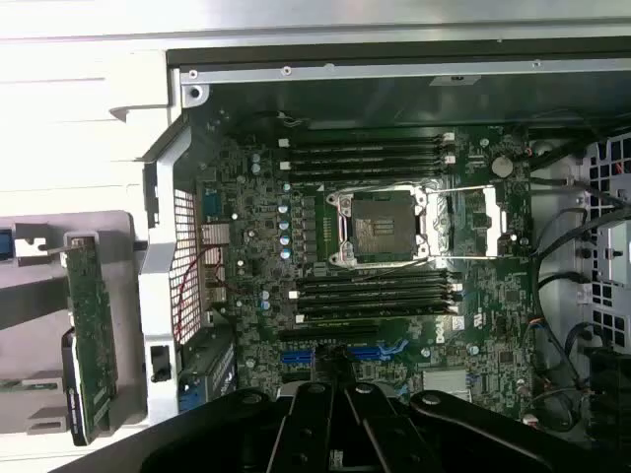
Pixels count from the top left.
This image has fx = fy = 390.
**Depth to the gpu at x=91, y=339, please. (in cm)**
31.2

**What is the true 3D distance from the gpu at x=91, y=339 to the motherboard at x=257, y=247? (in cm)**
15.5

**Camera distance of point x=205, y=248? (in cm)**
32.6

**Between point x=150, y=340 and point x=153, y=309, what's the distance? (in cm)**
1.7

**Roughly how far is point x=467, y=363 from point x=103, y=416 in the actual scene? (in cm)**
32.8

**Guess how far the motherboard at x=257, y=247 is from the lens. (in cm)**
35.7

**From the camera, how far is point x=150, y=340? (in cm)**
20.8

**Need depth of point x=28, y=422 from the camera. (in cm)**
35.1

